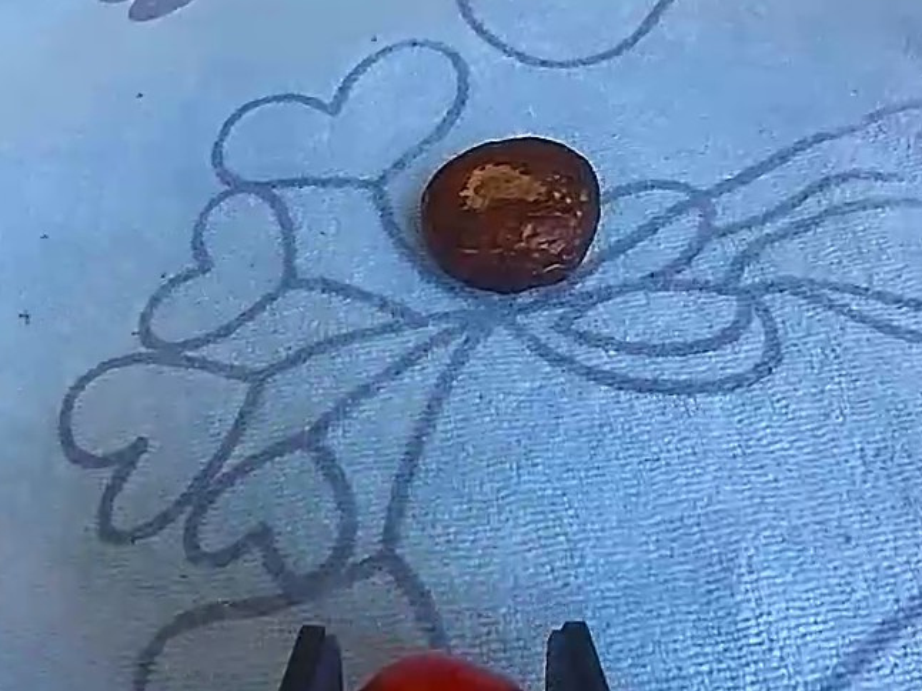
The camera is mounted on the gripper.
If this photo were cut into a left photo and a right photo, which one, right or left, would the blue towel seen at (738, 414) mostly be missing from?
left
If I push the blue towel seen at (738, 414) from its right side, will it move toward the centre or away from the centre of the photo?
toward the centre
